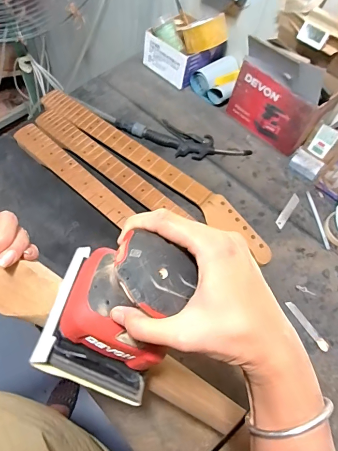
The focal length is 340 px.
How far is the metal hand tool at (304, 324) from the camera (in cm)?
63.4
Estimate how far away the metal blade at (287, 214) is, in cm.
74.4
